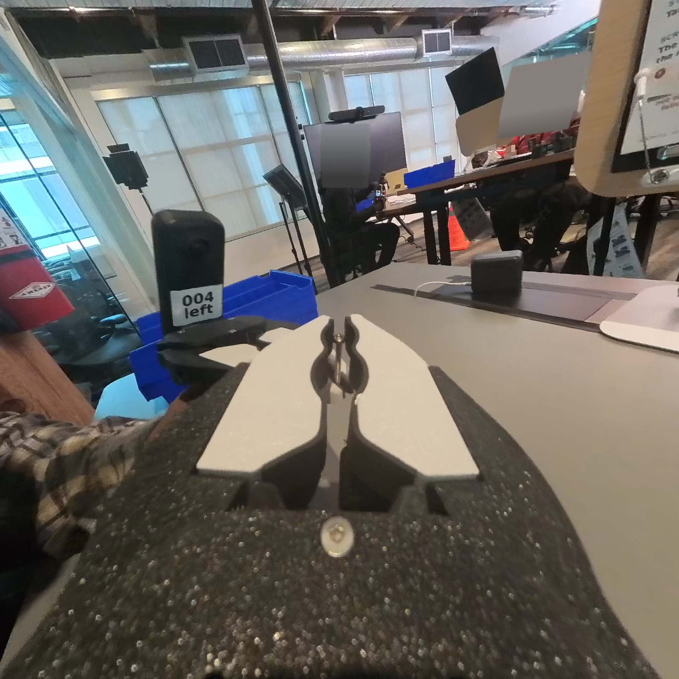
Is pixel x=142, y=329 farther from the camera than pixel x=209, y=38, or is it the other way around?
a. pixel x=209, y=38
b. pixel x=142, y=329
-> a
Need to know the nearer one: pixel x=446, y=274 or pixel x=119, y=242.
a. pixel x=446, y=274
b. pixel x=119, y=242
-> a
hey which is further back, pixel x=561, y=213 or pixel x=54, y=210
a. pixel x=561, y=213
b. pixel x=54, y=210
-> b
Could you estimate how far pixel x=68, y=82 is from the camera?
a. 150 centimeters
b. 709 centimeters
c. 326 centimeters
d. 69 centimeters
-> c
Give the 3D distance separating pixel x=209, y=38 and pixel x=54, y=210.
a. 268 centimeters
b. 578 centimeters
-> a
